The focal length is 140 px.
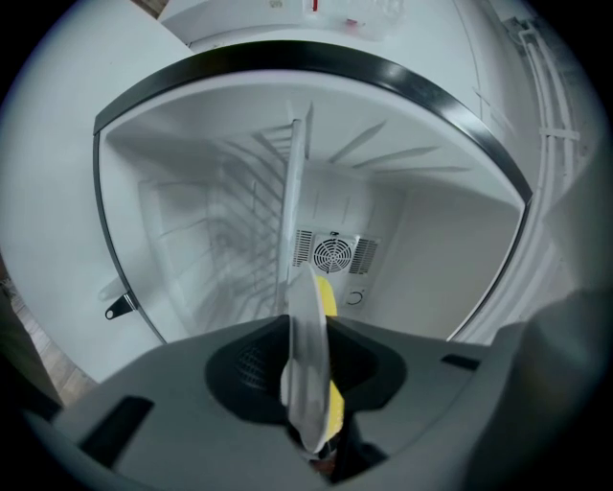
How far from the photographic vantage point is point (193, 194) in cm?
18.8

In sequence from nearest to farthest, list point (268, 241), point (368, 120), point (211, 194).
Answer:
point (368, 120) → point (211, 194) → point (268, 241)

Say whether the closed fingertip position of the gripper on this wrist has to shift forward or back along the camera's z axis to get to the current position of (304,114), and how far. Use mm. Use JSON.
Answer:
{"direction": "back", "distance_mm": 43}

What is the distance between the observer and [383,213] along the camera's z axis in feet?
0.88

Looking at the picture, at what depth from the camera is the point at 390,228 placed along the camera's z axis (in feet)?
0.92

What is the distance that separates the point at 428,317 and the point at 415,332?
3.9cm

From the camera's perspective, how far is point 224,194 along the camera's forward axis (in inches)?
9.96

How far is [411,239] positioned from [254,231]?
0.31 meters

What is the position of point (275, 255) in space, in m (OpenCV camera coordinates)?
(-0.066, 0.021, 0.311)

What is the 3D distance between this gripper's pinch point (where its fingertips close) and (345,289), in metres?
0.26

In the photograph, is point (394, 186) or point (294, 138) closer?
point (294, 138)

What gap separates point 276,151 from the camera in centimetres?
16.5

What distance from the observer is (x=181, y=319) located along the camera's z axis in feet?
0.59

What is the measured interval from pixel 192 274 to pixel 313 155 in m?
0.27

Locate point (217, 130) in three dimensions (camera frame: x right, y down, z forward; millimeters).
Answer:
(-73, -96, 90)

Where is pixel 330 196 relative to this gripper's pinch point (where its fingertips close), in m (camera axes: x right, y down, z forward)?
(0.040, -0.147, 0.150)

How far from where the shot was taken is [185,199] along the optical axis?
0.17m

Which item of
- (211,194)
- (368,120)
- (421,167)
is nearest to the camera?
(368,120)

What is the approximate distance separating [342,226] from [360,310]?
0.25 meters

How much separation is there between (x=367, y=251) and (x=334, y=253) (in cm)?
7.7

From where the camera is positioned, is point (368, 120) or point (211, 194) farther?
point (211, 194)

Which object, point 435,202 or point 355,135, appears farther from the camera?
point 435,202

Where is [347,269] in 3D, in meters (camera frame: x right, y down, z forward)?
(0.096, 0.056, 0.323)

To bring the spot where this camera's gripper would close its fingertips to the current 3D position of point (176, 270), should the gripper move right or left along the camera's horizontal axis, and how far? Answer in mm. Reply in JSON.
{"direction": "left", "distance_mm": 201}

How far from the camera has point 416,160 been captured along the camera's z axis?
0.10 m

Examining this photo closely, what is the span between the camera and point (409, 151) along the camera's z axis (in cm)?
8.3

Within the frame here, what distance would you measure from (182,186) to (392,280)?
41.4 centimetres
